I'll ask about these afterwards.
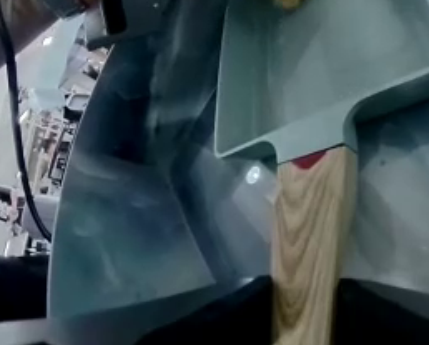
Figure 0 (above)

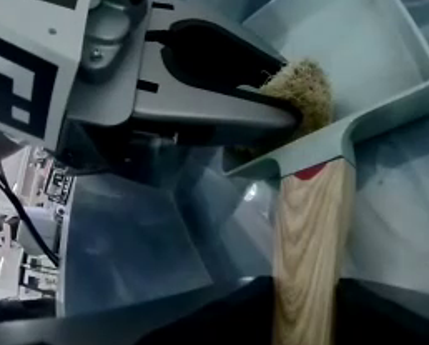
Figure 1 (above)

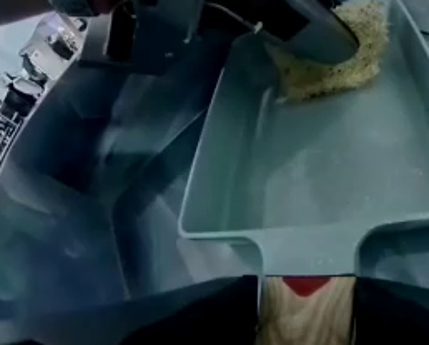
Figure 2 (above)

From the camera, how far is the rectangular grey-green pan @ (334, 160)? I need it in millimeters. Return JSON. {"answer_mm": 148}
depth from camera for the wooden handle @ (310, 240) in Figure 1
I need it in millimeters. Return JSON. {"answer_mm": 105}
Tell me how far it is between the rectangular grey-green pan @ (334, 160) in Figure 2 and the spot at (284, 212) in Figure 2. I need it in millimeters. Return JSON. {"answer_mm": 47}
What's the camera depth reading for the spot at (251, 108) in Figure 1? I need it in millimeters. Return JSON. {"answer_mm": 141}
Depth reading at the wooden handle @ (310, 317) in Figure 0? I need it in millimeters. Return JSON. {"answer_mm": 87}
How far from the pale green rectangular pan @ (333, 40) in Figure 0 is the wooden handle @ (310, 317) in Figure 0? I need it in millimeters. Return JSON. {"answer_mm": 188}
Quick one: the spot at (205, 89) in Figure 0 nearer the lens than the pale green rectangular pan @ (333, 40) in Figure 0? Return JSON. {"answer": false}
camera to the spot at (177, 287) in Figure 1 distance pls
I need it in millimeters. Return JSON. {"answer_mm": 199}
